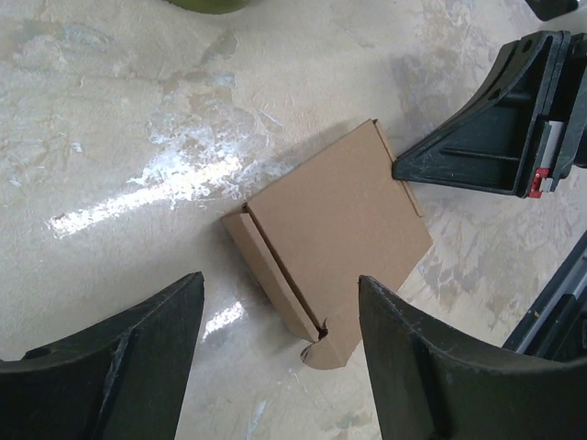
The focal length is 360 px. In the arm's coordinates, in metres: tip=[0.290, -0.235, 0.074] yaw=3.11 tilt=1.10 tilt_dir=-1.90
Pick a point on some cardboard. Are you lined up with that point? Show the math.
Cardboard: pixel (337, 222)
Spot straight below the gripper: (223, 282)
Offset right in the image ≈ 0.059 m
Offset up in the image ≈ 0.036 m
Image right, in the arm's axes = (cos(yaw), sin(yaw)) = (cos(3.11), sin(3.11)) = (-1.000, 0.032)
Image up, in the arm's axes = (-sin(yaw), cos(yaw)) = (-0.032, -1.000)
Move = offset right × image right + offset up × image up = 0.059 × (-1.000, 0.032) + 0.036 × (-0.032, -1.000) = (-0.060, -0.034) m
Target = tip + move = (0.290, -0.235) + (-0.060, -0.034) = (0.230, -0.269) m
Distance to move = √((-0.060)² + (-0.034)²) = 0.069 m
Lined up (within 0.02 m)? 0.069 ≥ 0.02, so no
